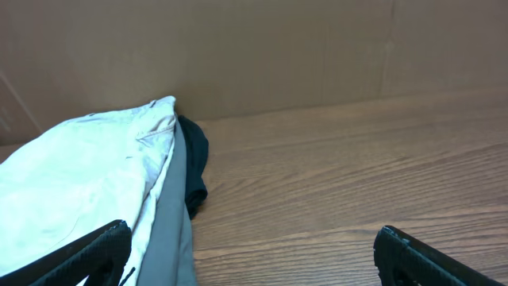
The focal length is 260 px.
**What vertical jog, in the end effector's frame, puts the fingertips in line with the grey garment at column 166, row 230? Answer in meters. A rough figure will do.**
0.14 meters down

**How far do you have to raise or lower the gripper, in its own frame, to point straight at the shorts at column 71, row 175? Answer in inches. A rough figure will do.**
5 inches down

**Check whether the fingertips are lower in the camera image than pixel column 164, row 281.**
No

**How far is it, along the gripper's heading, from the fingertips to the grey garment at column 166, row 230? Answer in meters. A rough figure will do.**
0.14 meters

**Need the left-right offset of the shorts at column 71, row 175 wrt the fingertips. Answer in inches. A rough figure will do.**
10 inches to the left

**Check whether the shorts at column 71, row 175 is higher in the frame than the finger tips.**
Yes

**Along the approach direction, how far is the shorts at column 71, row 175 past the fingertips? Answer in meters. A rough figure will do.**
0.23 meters

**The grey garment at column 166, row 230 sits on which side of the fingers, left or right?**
Left

